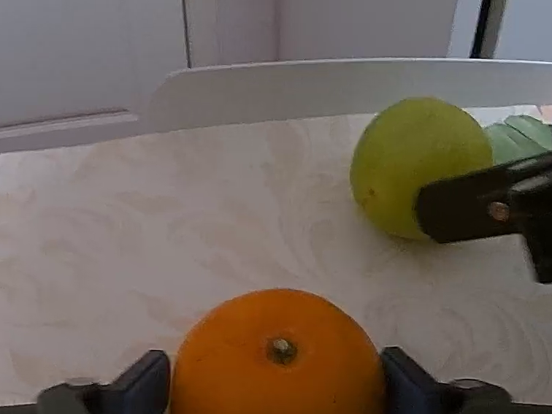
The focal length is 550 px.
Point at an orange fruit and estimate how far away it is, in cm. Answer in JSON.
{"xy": [276, 395], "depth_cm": 11.7}
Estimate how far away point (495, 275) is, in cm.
20.0
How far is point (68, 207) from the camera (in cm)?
22.3
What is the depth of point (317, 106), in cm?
25.3
